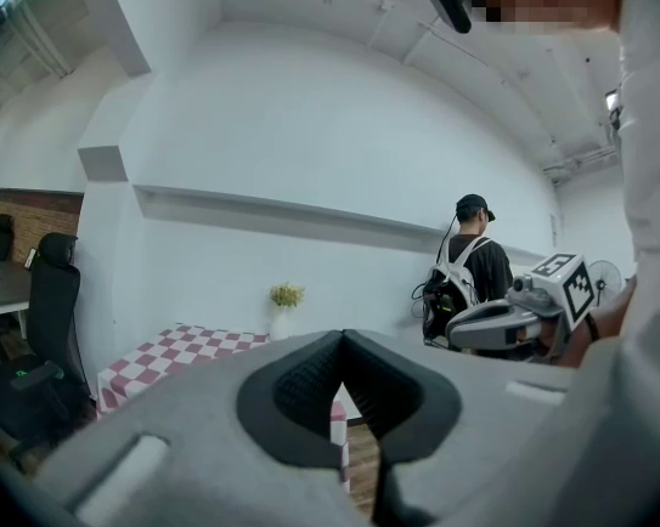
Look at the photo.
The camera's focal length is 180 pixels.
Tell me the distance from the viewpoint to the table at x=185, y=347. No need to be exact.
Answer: 69 cm.
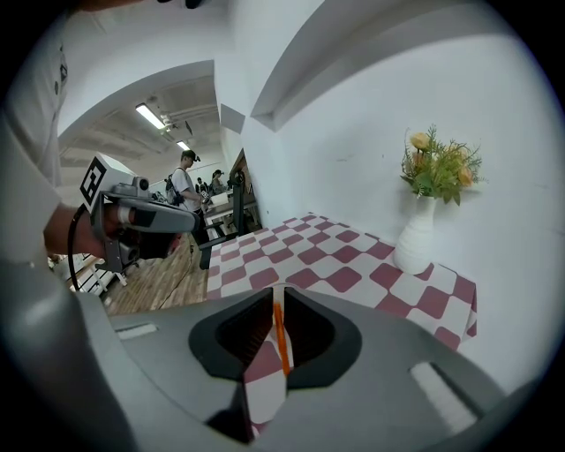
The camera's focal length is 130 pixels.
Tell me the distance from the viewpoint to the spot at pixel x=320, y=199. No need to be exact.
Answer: 70 cm.
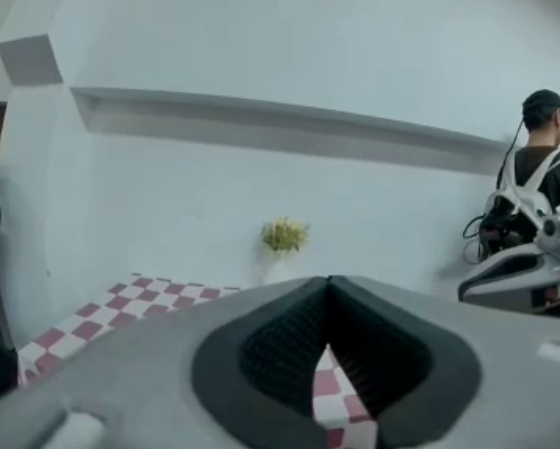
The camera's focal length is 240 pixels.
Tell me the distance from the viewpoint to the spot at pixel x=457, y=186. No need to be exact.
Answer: 96 cm.
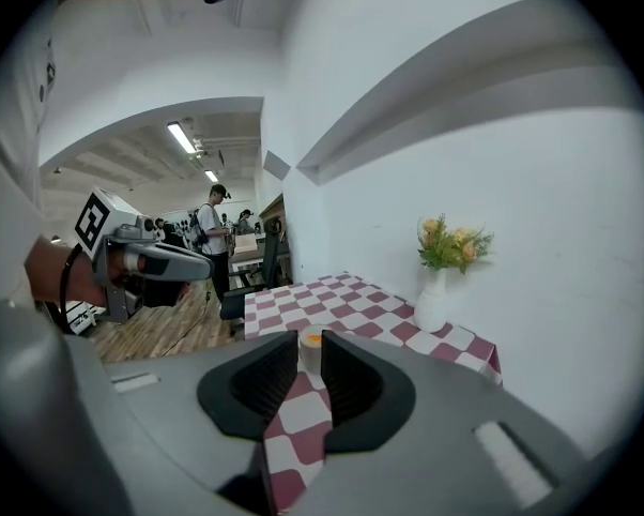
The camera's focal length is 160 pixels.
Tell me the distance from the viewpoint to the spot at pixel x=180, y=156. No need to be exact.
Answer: 323 cm.
